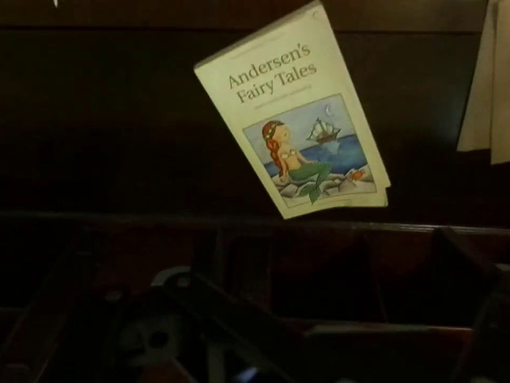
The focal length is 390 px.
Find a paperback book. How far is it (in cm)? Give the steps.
Position in the image: (295, 117)
Edge pixels: (255, 32), (348, 206)
Span in pixels = √((348 − 255)² + (206 − 32)²) = 197 px
True span ≈ 20.7 cm
Depth = focal length × true span / span in pixels = 390 × 20.7 / 197 = 41.0 cm
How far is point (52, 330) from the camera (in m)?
0.38
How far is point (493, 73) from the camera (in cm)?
36.3
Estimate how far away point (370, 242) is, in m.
0.49
